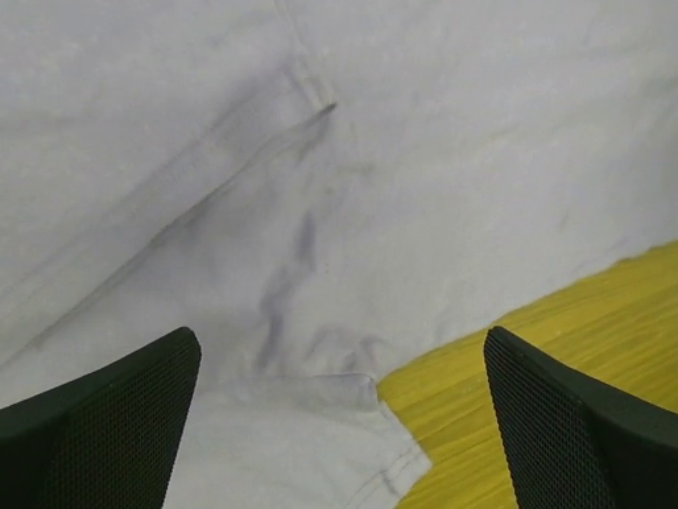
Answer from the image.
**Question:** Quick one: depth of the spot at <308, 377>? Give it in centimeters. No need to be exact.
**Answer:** About 25 centimeters.

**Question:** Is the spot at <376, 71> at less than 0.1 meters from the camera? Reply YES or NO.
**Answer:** NO.

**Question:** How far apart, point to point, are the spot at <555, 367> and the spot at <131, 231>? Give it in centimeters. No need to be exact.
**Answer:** About 17 centimeters.

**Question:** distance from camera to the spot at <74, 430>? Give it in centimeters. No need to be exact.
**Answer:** About 9 centimeters.

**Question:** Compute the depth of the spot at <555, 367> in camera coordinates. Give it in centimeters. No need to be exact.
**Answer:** About 11 centimeters.

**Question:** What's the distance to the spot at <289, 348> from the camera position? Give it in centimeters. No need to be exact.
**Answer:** About 25 centimeters.

